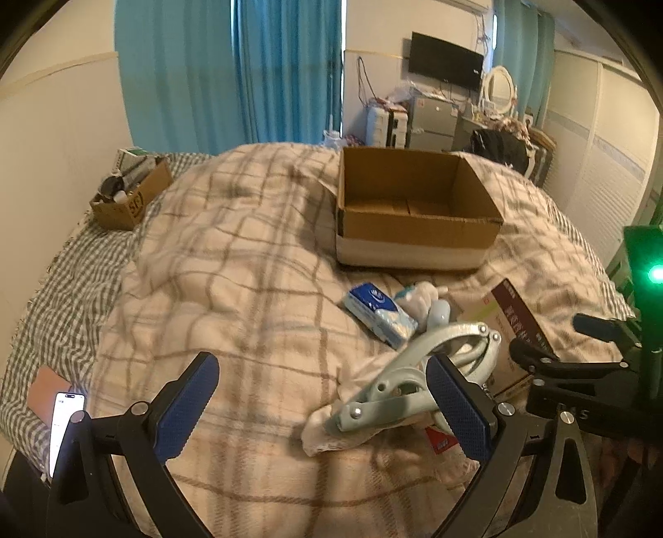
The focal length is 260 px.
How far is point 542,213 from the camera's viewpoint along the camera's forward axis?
13.79 inches

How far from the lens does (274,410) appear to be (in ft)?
0.44

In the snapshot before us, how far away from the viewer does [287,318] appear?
198mm

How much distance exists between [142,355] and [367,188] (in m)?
0.39

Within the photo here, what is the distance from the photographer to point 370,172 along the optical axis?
15.59 inches

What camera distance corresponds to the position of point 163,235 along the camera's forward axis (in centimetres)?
31.2

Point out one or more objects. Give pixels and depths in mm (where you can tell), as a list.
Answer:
- carton [514, 323]: 163 mm
- lit phone [61, 426]
- blue tissue pack [379, 312]: 213 mm
- large grey-green clamp [414, 384]: 113 mm

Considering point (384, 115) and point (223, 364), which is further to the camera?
point (384, 115)

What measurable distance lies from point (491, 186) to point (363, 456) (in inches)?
18.14

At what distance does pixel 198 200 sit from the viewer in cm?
36.2

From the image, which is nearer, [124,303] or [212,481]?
[212,481]

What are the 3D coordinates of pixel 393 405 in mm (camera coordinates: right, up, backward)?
(29, -63, -103)

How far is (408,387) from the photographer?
115mm

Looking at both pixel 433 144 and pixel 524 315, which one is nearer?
pixel 524 315

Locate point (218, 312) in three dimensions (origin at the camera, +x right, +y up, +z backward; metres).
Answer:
(-0.089, -0.034, -0.184)

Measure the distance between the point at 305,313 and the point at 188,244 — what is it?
0.528 ft

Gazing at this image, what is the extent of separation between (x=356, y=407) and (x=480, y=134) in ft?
5.41

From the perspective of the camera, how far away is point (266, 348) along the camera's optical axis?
0.16 meters
